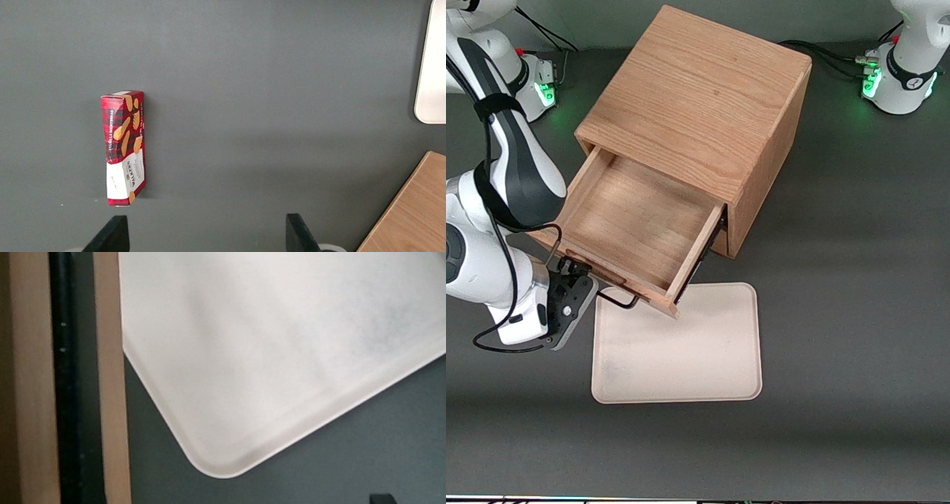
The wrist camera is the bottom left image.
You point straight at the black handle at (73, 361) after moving 38 millimetres to the left and 55 millimetres up.
